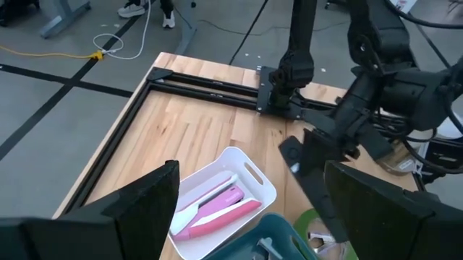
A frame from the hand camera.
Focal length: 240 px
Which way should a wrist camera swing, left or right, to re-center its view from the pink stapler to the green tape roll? Right.
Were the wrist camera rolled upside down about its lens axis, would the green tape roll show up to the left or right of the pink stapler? Left.
